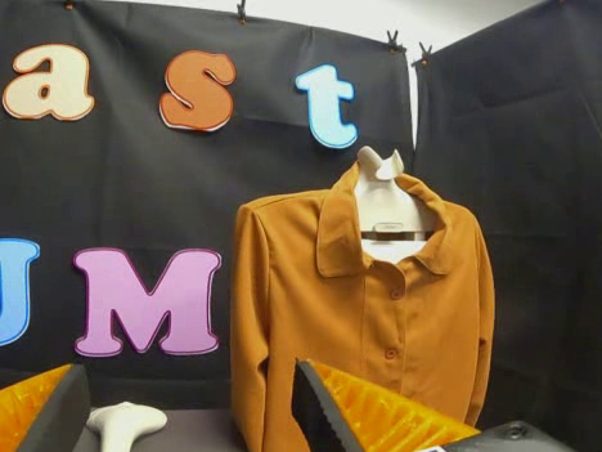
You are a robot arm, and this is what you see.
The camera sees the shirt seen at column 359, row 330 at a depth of 53 centimeters.
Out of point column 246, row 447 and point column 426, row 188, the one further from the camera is point column 426, row 188.
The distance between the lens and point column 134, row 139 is 94 centimeters.
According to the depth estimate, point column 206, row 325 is 101 centimeters from the camera.
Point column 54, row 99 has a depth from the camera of 84 centimeters.
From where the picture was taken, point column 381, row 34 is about 139 centimeters away.
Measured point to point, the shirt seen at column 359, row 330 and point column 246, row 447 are 24 centimeters apart.
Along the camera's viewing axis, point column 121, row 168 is 93 centimeters out.
